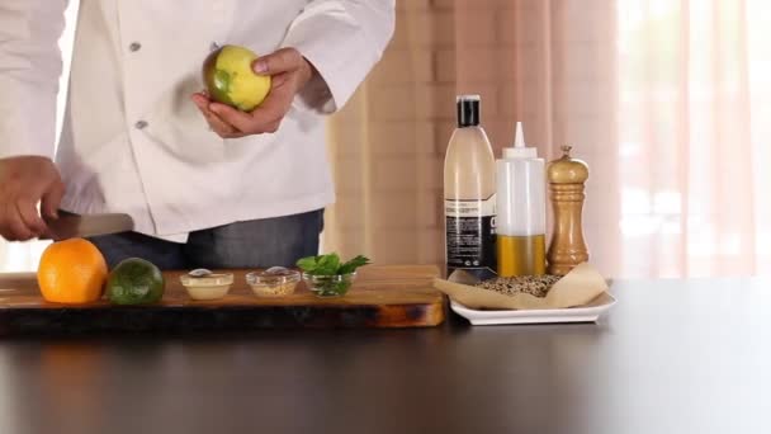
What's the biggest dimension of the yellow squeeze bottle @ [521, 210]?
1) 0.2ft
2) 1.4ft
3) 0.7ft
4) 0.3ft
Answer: 3)
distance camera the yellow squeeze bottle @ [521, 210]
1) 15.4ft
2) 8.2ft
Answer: 2)
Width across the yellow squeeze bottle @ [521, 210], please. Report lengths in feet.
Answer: 0.2ft
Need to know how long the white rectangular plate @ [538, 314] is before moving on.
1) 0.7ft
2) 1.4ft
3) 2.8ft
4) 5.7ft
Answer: 1)
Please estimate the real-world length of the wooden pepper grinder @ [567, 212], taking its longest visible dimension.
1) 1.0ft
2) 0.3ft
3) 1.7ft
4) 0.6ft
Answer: 4)
